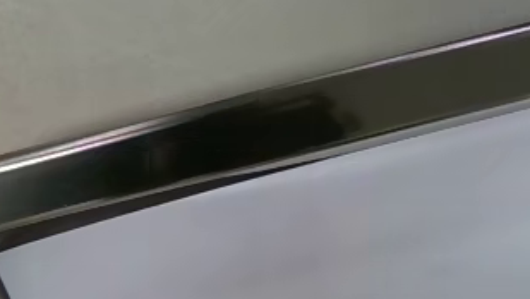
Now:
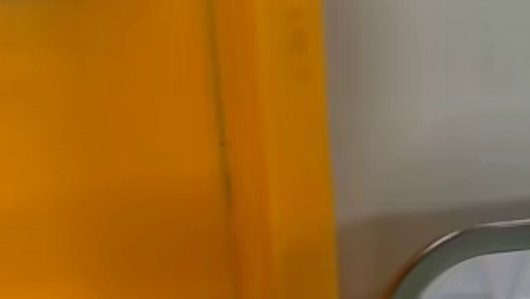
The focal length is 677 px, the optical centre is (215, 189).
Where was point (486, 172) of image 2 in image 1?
[71, 67]
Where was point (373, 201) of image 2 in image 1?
out of view
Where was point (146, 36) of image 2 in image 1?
out of view
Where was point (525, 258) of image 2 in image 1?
[204, 217]
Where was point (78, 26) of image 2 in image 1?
out of view
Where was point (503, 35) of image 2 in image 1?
out of view
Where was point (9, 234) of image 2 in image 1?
out of view
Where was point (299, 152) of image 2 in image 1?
out of view
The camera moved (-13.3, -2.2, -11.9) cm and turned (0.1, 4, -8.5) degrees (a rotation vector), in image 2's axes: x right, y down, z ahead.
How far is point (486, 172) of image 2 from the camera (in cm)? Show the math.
In image 1: (71, 67)
Lens distortion: small
With the camera's turn undone = (71, 67) rotated by (-0.1, -4, 8.5) degrees = (41, 42)
Disparity in x = 41 - 486 = -445 px
Pixels from centre = 41 - 215 = -174 px
Depth = (focal length × move right - pixels from centre × move ahead) / disparity = (677 × (-13.3) - (-174) × (-11.9)) / (-445) = (-9004.1 - 2070.6) / (-445) = -11074.7 / (-445) = 24.9 cm
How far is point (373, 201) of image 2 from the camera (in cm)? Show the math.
In image 1: out of view, so can't triangulate
Depth by eye ≈ 24.8 cm
